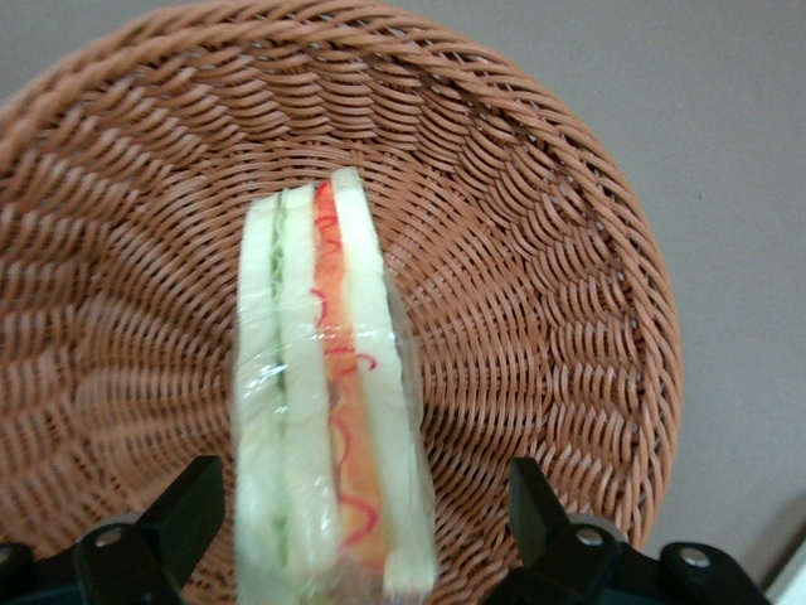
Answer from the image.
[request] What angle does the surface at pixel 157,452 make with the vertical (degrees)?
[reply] 88 deg.
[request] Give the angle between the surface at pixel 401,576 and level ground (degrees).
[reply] 26 deg.
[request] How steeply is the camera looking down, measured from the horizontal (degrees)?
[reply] 84 deg.
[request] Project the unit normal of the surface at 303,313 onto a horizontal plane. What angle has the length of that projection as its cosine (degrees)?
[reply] 47 deg.
